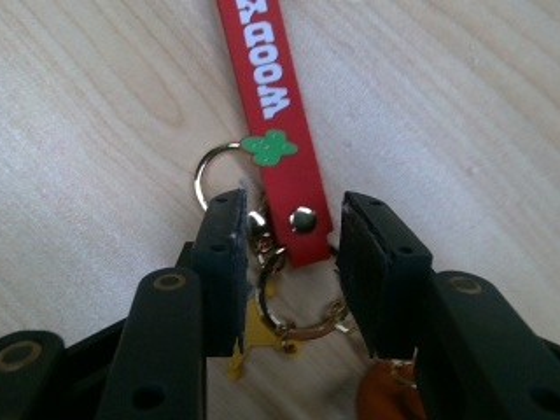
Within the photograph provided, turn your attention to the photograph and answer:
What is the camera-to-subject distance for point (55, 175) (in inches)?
4.11

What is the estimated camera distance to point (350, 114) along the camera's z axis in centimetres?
11.7

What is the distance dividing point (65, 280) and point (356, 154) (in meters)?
0.093

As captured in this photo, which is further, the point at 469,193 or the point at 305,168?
the point at 469,193

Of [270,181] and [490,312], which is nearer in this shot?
[490,312]

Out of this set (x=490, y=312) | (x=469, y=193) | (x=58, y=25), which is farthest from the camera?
(x=469, y=193)

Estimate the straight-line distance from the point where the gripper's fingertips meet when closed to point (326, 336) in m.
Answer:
0.035

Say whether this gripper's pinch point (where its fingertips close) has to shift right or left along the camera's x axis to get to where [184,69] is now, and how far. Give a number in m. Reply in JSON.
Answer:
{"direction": "left", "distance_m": 0.031}

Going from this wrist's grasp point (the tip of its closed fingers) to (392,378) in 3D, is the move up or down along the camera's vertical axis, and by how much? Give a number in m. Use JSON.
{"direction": "down", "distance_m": 0.041}

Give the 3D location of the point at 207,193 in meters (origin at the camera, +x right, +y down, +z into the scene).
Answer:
(-0.021, -0.005, 0.111)

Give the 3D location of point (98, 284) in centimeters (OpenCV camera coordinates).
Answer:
(-5.3, 2.2, 10.8)

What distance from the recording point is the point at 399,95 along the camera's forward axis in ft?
0.389

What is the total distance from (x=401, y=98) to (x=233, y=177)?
57 mm

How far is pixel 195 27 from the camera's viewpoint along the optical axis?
0.108m

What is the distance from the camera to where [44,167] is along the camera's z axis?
104 millimetres

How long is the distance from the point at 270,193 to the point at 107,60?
0.060 meters

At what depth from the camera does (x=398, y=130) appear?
0.391 feet

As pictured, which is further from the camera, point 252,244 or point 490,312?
point 252,244

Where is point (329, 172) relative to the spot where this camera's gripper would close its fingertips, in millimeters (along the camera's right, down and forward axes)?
(12, -18, 4)

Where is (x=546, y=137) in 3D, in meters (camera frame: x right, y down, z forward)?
(0.086, -0.024, 0.127)

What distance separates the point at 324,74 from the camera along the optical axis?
0.377 feet

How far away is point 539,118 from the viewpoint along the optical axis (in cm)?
12.6

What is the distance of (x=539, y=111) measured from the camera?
126 mm

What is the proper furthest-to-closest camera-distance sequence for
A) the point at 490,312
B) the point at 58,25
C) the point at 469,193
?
the point at 469,193 > the point at 58,25 > the point at 490,312

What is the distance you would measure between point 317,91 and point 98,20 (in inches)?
2.59

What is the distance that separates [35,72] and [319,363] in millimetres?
119

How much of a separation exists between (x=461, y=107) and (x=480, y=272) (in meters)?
0.053
